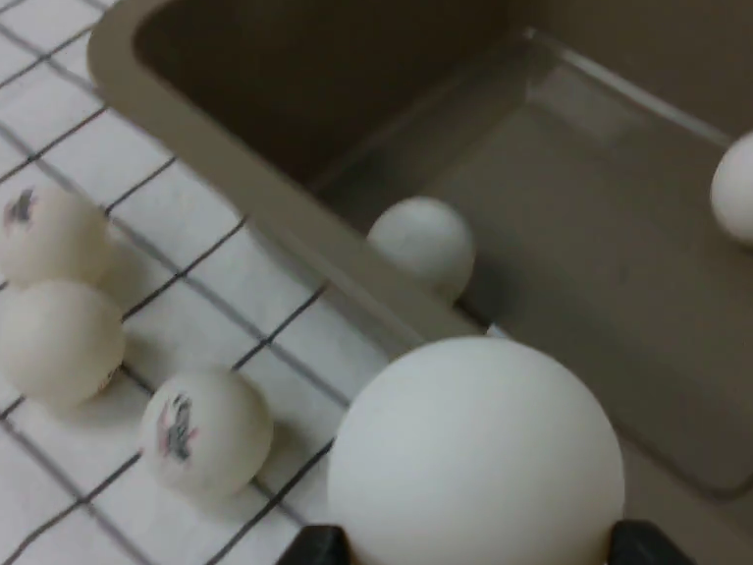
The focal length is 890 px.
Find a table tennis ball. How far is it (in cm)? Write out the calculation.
Pixel: (473, 469)
Edges: (330, 501), (622, 469)
Span in pixels = √((622 - 330)² + (501 - 469)²) = 294 px
True span ≈ 3.8 cm
Depth = focal length · true span / span in pixels = 890 · 3.8 / 294 = 11.5 cm
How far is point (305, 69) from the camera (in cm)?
34.1
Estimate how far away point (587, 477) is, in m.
0.111
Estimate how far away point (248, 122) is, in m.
0.333
